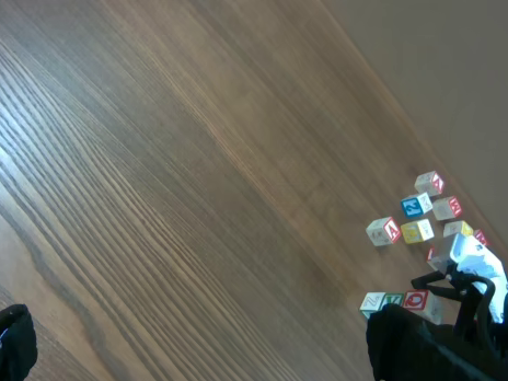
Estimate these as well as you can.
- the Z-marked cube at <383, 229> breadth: 4.0 centimeters
